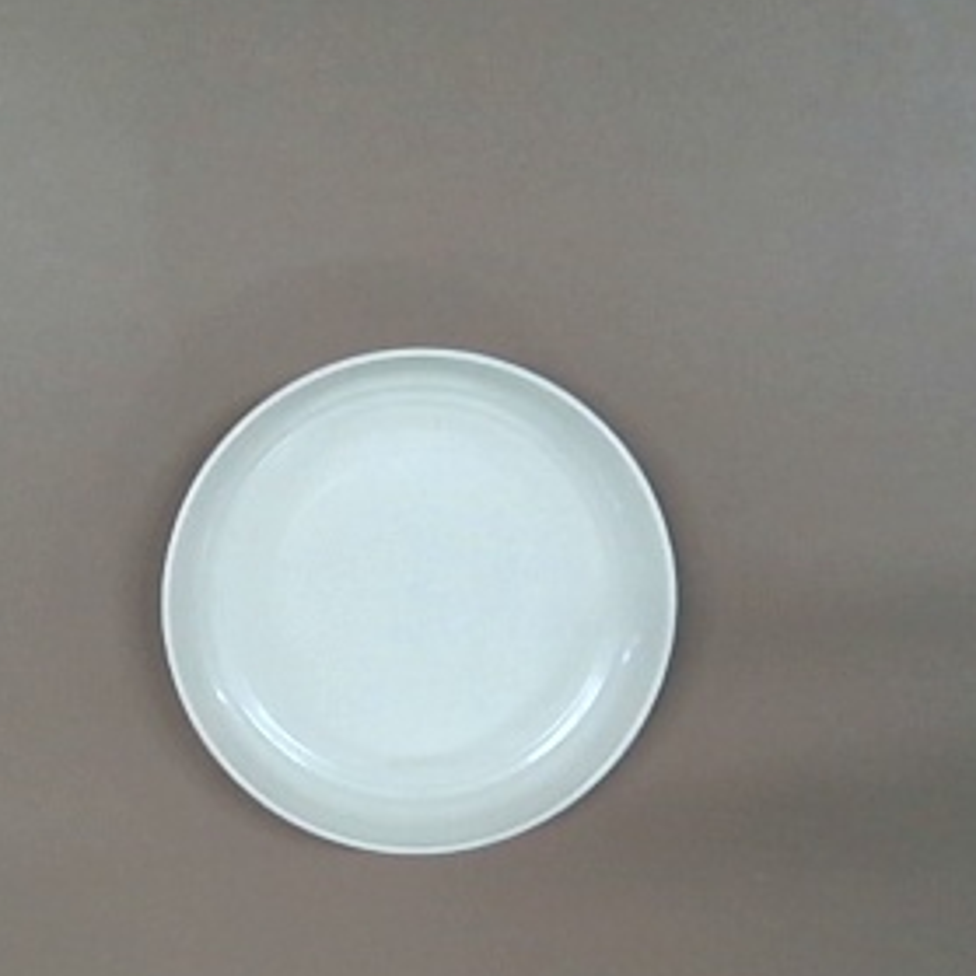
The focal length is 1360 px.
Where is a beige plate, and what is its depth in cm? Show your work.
Position in the image: (425, 606)
Endpoints: (162, 603), (676, 603)
Span in pixels = 676 − 162 = 514 px
True span ≈ 19.9 cm
Depth = focal length × true span / span in pixels = 1360 × 19.9 / 514 = 52.7 cm
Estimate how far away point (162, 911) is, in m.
0.577
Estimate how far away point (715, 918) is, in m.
0.576
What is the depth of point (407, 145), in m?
0.506
